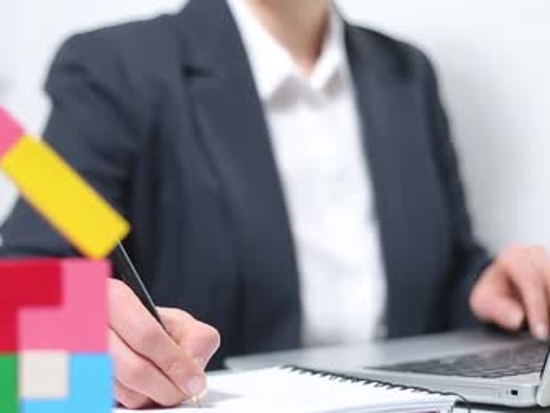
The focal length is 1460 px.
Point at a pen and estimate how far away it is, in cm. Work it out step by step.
Pixel: (138, 287)
Edges: (117, 243), (199, 405)
Size in the image = √((199 - 117)² + (405 - 243)²) = 182 px
Real size ≈ 12.3 cm
Distance from the camera = focal length × real size / size in the image = 1460 × 12.3 / 182 = 98.7 cm
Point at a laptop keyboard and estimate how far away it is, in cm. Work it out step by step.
Pixel: (482, 363)
Edges: (374, 368), (545, 357)
Size in the image = √((545 - 374)² + (368 - 357)²) = 171 px
Real size ≈ 15.0 cm
Distance from the camera = focal length × real size / size in the image = 1460 × 15.0 / 171 = 128.1 cm
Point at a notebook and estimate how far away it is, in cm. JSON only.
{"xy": [280, 412], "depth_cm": 95.4}
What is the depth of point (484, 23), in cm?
190.3
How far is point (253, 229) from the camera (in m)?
1.706
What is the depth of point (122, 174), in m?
1.715
